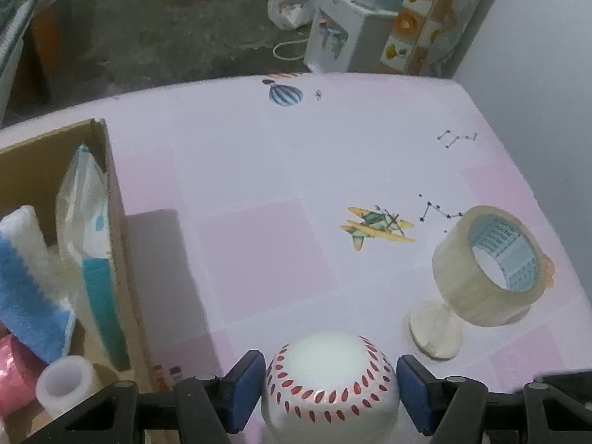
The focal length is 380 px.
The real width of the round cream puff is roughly 2.1 inches.
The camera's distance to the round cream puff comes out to 11.9 inches.
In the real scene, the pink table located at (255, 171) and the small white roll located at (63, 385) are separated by 9.7 inches, point to point.
